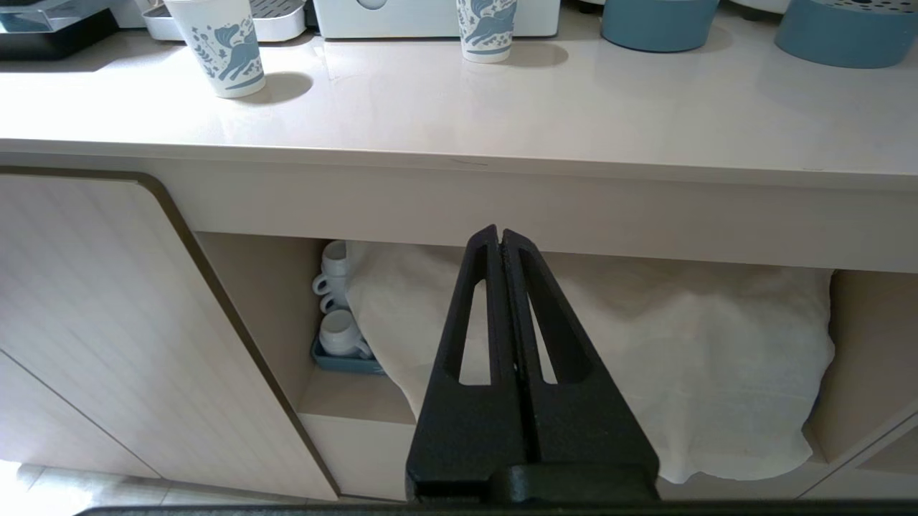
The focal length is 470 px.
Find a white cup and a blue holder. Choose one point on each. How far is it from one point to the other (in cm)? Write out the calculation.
White cup: at (342, 341), depth ≈ 76.2 cm
Blue holder: at (655, 26), depth ≈ 49.1 cm
Difference across the image ≈ 54.8 cm
Depth difference = 76.2 − 49.1 = 27.1 cm
Straight-line distance = √(difference across the image² + depth difference²) = √(54.8² + 27.1²) = 61.1 cm
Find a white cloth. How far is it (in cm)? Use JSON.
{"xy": [706, 330], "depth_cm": 62.5}
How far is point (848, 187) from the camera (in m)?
0.35
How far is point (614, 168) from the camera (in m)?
0.36
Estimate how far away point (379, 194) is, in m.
0.41
